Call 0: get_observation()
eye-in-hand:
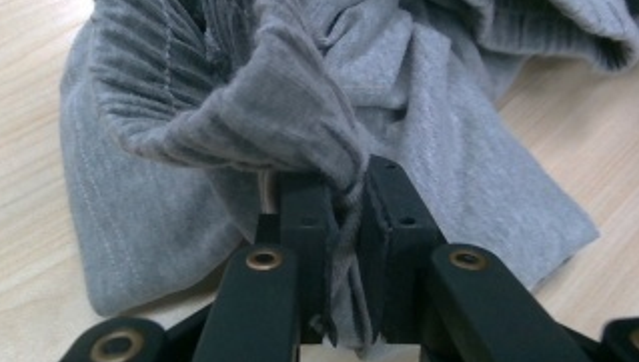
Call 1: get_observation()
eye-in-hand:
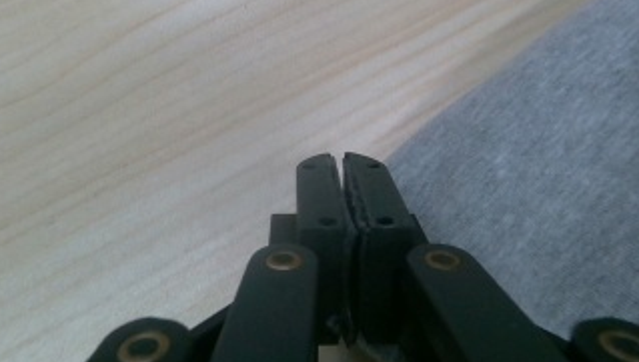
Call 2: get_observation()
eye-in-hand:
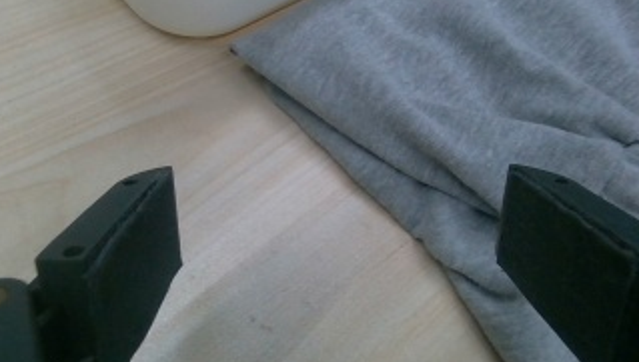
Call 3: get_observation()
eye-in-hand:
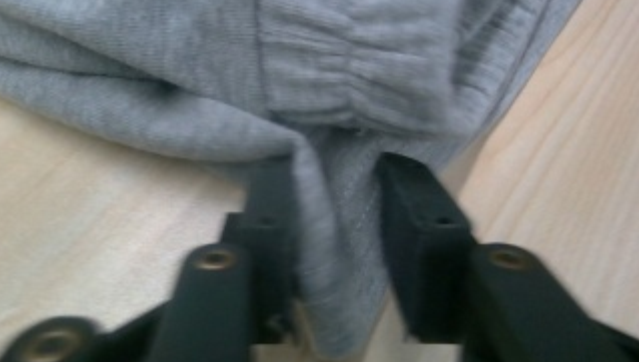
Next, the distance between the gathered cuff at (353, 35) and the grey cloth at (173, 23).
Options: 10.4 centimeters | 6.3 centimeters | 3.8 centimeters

3.8 centimeters

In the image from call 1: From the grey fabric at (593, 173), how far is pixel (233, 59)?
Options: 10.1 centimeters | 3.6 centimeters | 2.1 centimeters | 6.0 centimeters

10.1 centimeters

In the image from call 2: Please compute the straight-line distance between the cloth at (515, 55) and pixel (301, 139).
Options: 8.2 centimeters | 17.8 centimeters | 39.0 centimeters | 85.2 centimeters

8.2 centimeters

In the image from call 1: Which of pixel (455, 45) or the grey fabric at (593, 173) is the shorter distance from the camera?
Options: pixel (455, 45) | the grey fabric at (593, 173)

the grey fabric at (593, 173)

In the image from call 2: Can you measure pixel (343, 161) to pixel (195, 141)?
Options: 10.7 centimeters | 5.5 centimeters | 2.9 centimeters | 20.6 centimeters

5.5 centimeters

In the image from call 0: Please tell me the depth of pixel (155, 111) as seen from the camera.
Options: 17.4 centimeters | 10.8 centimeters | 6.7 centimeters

10.8 centimeters

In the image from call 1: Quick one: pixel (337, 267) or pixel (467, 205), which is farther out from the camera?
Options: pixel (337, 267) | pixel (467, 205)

pixel (467, 205)

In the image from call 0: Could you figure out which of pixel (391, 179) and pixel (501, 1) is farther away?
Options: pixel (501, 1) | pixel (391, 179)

pixel (501, 1)

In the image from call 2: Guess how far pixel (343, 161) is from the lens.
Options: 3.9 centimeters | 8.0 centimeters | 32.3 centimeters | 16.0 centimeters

16.0 centimeters

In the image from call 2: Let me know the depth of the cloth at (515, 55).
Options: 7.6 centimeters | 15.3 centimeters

15.3 centimeters

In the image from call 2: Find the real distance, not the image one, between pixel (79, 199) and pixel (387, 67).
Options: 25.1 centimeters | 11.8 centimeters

11.8 centimeters

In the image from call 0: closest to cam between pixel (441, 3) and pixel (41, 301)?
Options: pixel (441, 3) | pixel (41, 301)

pixel (41, 301)

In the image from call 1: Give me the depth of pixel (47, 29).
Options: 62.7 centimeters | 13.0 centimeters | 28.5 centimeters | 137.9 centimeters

13.0 centimeters

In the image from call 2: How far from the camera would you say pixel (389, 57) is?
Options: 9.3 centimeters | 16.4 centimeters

16.4 centimeters

